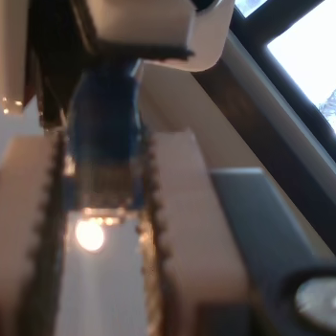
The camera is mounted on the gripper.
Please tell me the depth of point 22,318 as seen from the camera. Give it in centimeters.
About 7.5 cm from the camera.
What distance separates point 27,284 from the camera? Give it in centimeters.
7.8 cm or so.
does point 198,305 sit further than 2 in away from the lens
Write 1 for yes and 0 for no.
1
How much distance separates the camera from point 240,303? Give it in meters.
Roughly 0.080 m from the viewpoint.
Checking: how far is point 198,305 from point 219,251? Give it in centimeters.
About 1.2 cm apart.
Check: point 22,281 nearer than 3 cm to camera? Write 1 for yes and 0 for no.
0
